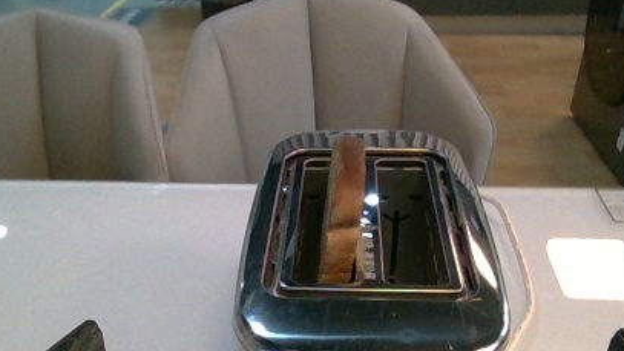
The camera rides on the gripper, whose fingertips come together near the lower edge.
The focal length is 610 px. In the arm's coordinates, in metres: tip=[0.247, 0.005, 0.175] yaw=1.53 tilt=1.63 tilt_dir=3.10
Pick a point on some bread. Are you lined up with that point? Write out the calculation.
Bread: pixel (345, 180)
Where the gripper would land if lowered vertically: below the image
Offset right in the image ≈ 0.014 m
Offset up in the image ≈ 0.271 m
Image right, in the arm's axes = (cos(yaw), sin(yaw)) = (cos(1.53), sin(1.53)) = (0.041, 0.999)
Image up, in the arm's axes = (-sin(yaw), cos(yaw)) = (-0.999, 0.041)
Move = offset right × image right + offset up × image up = 0.014 × (0.041, 0.999) + 0.271 × (-0.999, 0.041) = (-0.270, 0.025) m
Target = tip + move = (0.247, 0.005) + (-0.270, 0.025) = (-0.023, 0.030) m
Distance to move = √((-0.270)² + 0.025²) = 0.271 m
Lined up (within 0.02 m)? 0.271 ≥ 0.02, so no
